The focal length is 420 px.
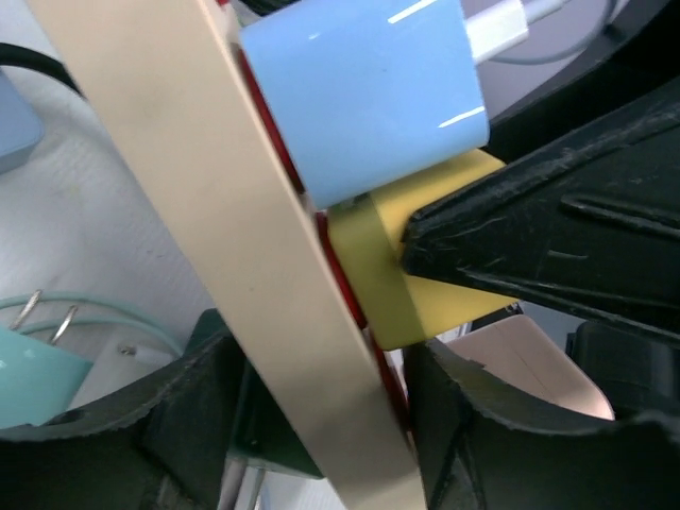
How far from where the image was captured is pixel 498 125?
11.7 cm

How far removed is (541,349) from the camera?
5.73 inches

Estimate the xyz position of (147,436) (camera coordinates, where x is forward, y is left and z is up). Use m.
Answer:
(0.068, 0.033, -0.029)

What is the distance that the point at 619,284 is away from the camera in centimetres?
9.3

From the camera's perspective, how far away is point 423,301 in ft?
0.332

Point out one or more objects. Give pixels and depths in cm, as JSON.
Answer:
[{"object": "beige strip", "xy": [213, 191], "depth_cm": 8.3}]

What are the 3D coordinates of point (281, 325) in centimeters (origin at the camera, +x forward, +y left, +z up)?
(9.7, 1.5, -1.6)

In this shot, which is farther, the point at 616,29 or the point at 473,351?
the point at 473,351

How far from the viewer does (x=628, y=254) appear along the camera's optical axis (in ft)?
0.294

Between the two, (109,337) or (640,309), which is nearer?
(640,309)

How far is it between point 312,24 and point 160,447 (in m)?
0.080

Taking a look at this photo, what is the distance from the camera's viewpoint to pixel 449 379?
9.1cm

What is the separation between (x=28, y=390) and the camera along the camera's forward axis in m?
0.128

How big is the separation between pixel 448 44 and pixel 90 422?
91 mm

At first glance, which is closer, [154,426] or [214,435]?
[154,426]

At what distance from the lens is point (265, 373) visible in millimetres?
102

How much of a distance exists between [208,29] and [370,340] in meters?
0.080

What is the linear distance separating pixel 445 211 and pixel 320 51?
1.56 inches
